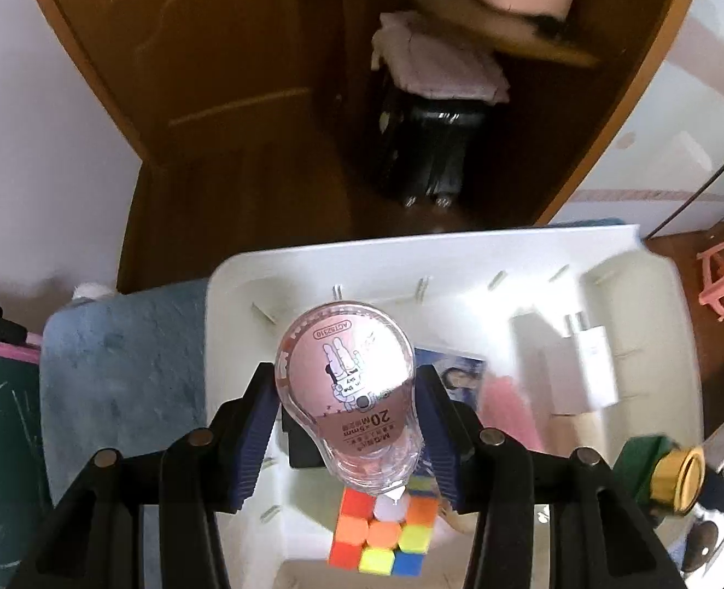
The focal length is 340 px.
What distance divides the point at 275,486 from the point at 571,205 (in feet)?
2.722

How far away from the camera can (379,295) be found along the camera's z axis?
0.232 m

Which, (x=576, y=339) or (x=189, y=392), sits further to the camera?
(x=189, y=392)

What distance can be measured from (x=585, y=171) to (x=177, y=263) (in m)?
1.097

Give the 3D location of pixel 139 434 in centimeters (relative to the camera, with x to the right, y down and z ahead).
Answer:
(-17.4, 11.3, 20.8)

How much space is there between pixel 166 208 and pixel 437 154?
2.929ft

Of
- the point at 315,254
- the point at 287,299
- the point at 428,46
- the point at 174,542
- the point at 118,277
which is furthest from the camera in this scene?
the point at 118,277

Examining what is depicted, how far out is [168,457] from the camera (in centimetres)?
6.1

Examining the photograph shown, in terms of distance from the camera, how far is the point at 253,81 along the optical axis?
0.862m

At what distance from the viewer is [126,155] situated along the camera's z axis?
35.76 inches

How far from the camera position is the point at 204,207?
993mm

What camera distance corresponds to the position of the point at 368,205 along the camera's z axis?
0.999 m

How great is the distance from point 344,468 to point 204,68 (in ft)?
3.587

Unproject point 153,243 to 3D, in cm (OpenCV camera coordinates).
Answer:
(-68.4, -16.5, 94.7)

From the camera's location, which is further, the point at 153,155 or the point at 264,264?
the point at 153,155

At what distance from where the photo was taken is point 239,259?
163 mm

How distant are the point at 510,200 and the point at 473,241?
734 mm

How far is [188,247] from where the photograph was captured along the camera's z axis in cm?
94.5

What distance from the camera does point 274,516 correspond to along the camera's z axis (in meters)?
0.186

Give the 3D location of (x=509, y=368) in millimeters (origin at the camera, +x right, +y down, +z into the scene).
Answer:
(109, 54, 226)

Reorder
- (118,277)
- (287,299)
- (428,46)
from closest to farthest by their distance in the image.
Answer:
(287,299)
(428,46)
(118,277)

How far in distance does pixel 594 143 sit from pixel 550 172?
156 millimetres

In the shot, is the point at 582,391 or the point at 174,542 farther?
the point at 582,391
